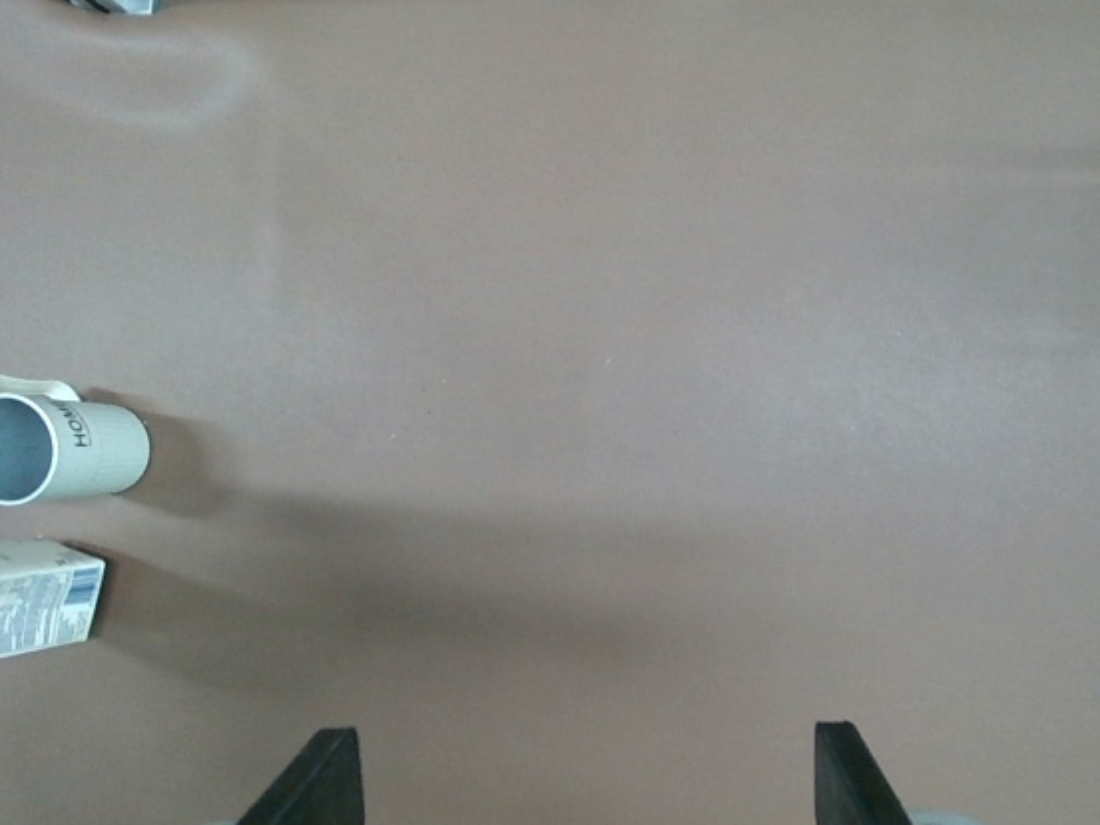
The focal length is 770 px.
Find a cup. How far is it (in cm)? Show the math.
Pixel: (68, 447)
Edges: (74, 395), (74, 497)
Size in pixels = 497 - 395 = 102 px
Actual size ≈ 7.9 cm
Depth = focal length * actual size / size in pixels = 770 * 7.9 / 102 = 59.6 cm
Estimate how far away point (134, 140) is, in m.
0.651
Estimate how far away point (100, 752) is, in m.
0.666
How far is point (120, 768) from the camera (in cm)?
66.3
